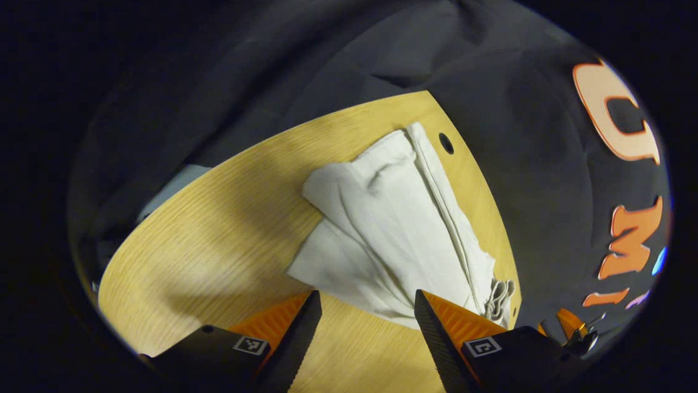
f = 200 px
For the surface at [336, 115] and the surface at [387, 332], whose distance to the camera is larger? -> surface at [336, 115]
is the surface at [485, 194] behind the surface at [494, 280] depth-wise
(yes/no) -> Yes.
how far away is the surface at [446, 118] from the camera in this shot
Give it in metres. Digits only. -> 0.440
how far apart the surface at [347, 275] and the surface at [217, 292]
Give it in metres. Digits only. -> 0.106
